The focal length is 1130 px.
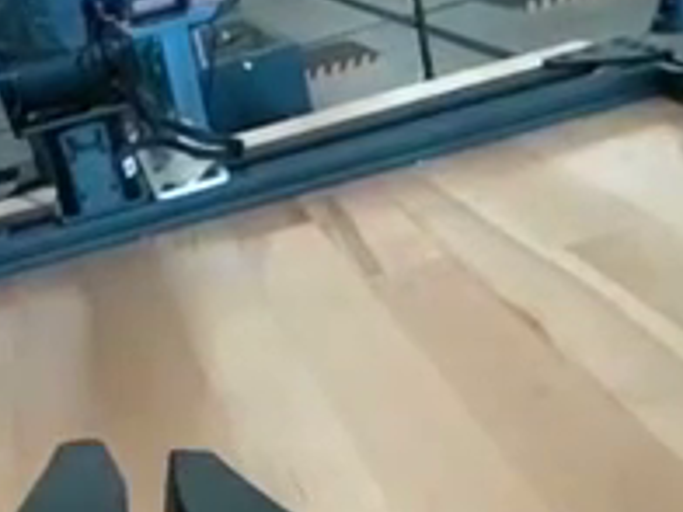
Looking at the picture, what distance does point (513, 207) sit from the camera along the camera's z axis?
0.66 m

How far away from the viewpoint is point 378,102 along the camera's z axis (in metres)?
0.92

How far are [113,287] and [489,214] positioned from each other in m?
0.22

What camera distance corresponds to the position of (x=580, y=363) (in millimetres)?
491

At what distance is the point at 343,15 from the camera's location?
4.43 metres

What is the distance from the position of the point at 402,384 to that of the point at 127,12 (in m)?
0.24

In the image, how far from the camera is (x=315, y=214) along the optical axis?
28.37 inches

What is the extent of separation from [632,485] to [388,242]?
264 millimetres

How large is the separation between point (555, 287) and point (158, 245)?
0.878 ft

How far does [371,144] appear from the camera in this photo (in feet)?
2.53

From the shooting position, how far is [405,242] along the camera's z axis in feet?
2.13

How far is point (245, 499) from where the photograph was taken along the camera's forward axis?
9.2 centimetres

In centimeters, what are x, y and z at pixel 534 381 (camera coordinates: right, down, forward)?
(7.4, 5.1, 48.5)

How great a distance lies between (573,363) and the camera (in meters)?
0.49

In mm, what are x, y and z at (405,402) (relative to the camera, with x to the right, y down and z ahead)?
(24, 61, 486)

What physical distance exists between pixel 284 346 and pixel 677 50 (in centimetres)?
37.5

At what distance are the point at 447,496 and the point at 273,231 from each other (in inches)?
12.17

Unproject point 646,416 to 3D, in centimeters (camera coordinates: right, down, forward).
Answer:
(10.7, 5.9, 45.0)
